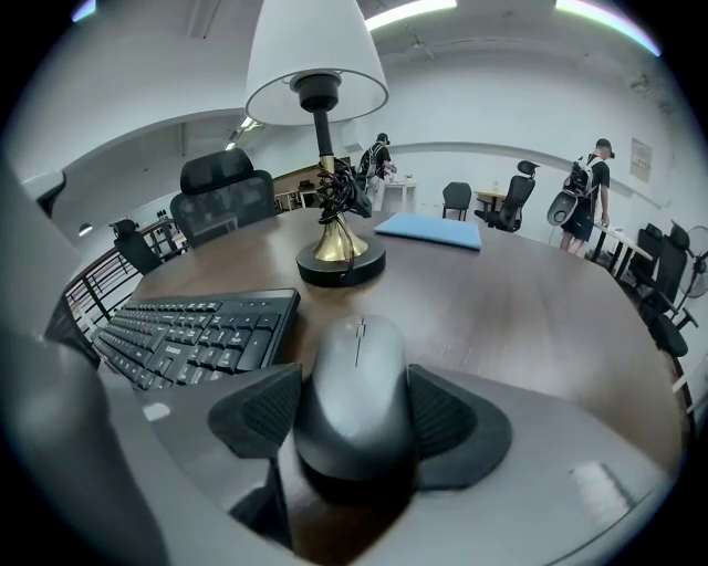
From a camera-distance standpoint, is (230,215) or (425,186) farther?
(425,186)

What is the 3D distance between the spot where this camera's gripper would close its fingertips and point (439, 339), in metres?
0.083

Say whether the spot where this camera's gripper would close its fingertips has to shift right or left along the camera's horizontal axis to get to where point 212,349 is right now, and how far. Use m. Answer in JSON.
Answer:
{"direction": "left", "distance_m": 0.104}

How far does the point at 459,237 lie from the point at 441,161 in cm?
344.2

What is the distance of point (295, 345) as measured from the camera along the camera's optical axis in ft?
0.465

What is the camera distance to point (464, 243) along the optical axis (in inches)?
10.41

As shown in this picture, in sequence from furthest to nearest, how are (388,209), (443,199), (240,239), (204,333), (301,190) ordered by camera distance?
(301,190), (388,209), (443,199), (240,239), (204,333)

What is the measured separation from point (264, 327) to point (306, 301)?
7.0cm

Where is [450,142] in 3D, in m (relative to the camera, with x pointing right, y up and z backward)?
(1.690, 2.484, -2.164)

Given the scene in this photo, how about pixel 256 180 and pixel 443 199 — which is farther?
pixel 443 199

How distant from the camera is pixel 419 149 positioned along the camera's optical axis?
102.92 inches

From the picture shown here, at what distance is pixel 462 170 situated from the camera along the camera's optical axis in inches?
93.46

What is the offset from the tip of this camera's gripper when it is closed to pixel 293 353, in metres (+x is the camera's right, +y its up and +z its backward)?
(-0.046, -0.008, -0.028)

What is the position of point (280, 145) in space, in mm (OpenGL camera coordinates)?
(-2483, 4628, -4379)

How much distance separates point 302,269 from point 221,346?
0.137 metres

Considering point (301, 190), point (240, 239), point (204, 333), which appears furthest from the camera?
point (301, 190)

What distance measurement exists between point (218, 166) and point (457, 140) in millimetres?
3433

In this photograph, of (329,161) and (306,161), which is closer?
(329,161)

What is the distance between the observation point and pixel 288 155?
4.471 metres

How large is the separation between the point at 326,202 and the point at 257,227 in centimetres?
54.2

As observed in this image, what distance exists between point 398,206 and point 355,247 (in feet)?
12.769

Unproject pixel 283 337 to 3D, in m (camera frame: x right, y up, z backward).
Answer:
(-0.057, -0.044, -0.124)

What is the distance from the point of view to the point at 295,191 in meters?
5.272

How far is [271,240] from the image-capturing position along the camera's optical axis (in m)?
0.408

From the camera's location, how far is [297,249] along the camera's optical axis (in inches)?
12.96

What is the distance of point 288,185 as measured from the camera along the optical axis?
211.64 inches
